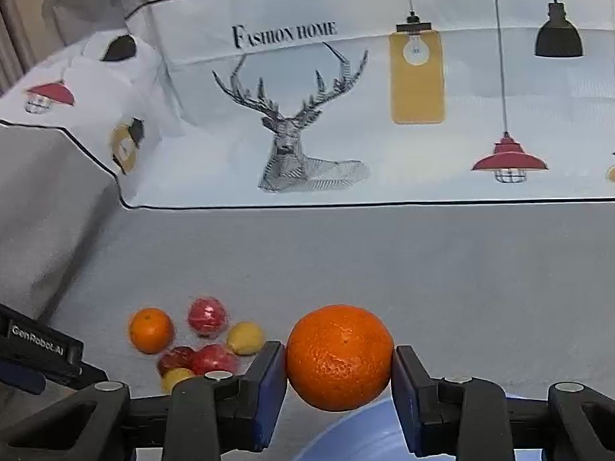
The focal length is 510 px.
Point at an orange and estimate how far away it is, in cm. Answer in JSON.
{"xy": [341, 357], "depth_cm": 13.2}
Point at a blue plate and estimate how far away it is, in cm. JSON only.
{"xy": [365, 460], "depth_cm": 28.1}
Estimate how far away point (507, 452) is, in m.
0.070
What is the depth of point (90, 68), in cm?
55.2
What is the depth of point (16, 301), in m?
0.381
